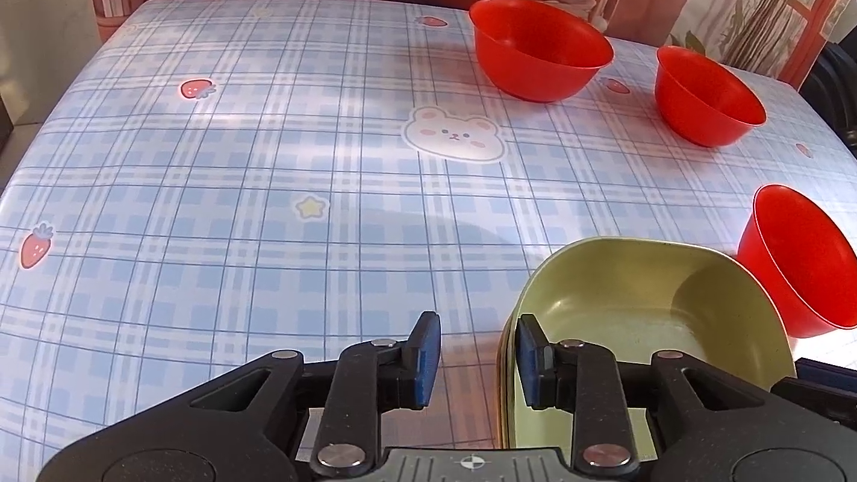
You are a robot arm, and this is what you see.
Question: How far should the jaws open to grab the red bowl at (547, 35) (cm)?
Answer: 9.3

Question: Compute the norm of the vector from the strawberry at (192, 90) to the red bowl at (547, 35). Answer in cm.
Answer: 29.2

